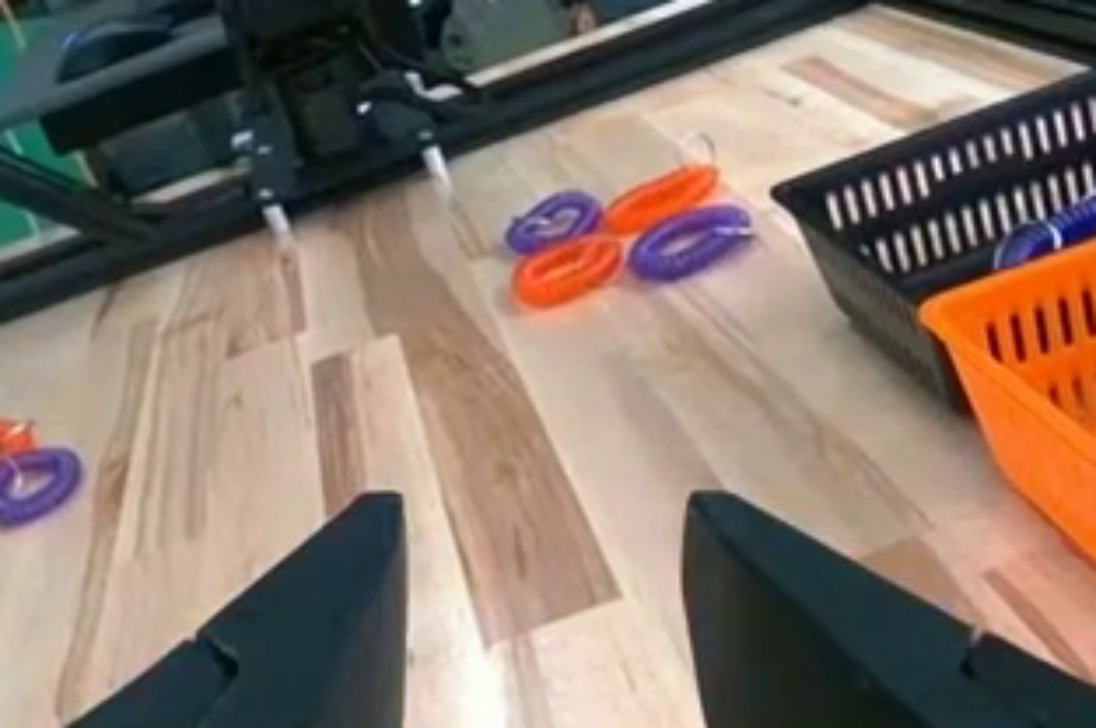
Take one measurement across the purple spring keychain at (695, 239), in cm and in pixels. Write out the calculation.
Actual size ≈ 5.9 cm
Opposite edges: (633, 271), (746, 214)
Apparent size = √((746 − 633)² + (271 − 214)²) = 127 px
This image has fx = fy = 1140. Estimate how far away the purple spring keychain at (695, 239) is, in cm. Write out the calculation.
Distance = focal length × actual size ÷ apparent size = 1140 × 5.9 ÷ 127 = 53.0 cm
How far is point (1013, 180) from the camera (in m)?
0.420
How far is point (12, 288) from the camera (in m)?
0.742
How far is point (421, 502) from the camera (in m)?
0.411
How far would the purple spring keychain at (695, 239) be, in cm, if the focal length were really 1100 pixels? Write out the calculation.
Distance = focal length × actual size ÷ apparent size = 1100 × 5.9 ÷ 127 = 51.1 cm
